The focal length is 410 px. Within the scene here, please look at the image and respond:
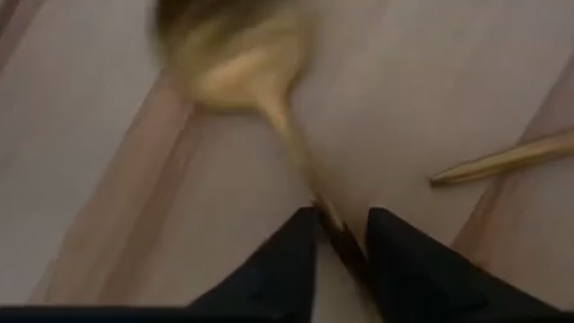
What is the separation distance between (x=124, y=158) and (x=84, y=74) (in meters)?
0.024

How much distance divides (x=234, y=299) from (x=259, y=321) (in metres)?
0.025

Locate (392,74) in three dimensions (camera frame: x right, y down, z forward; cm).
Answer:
(2.5, -2.0, 9.4)

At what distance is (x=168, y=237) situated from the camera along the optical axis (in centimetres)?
10.5

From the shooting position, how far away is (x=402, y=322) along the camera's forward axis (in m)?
0.079

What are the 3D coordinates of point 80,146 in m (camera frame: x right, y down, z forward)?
(-0.052, -0.004, 0.108)

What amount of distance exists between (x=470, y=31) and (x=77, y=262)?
0.369ft

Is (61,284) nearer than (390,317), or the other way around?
(390,317)

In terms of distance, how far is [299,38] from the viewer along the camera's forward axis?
0.095 m

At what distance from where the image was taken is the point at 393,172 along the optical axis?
9.5 cm

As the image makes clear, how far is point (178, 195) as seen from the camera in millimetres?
104

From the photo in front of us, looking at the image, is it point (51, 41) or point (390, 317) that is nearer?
point (390, 317)

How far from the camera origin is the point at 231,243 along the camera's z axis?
10.2 cm

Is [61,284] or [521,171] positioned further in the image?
[61,284]

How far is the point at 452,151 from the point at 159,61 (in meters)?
0.073

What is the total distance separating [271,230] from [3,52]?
84 mm

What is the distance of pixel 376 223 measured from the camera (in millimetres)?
94

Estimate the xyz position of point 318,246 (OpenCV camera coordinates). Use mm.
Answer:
(8, 20, 99)

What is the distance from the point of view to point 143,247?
0.349 ft

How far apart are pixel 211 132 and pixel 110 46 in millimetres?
34

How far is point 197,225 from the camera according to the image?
104mm
